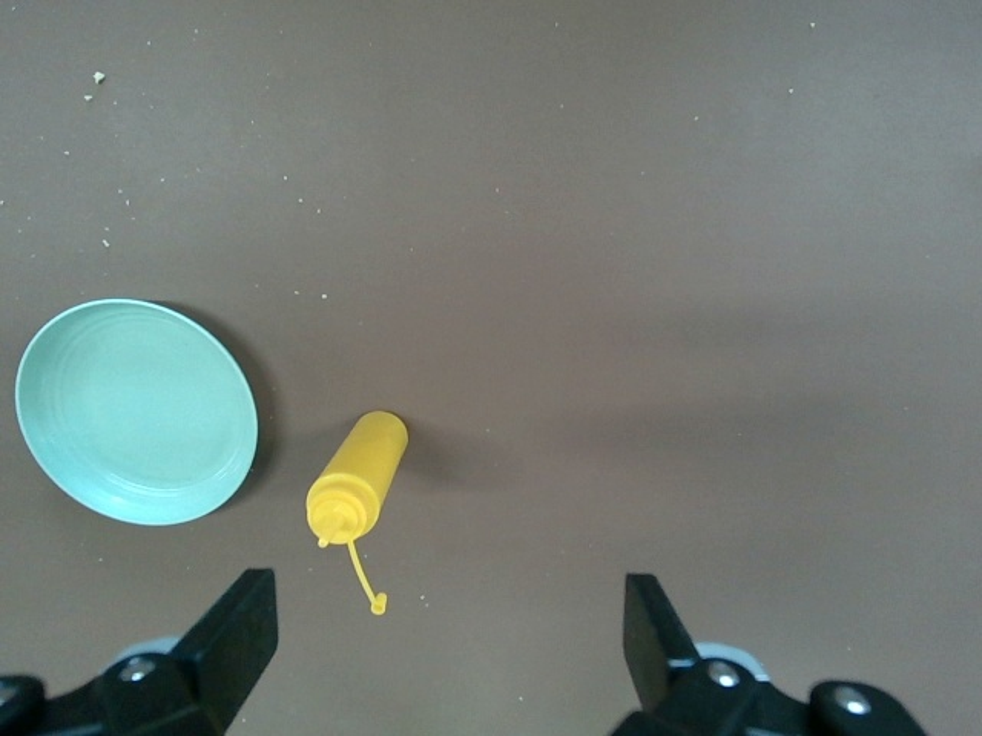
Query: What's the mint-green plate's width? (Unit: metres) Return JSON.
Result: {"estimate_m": 0.197}
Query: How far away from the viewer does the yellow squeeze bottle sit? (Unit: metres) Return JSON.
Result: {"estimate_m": 0.377}
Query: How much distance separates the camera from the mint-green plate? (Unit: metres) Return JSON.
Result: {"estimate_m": 0.510}
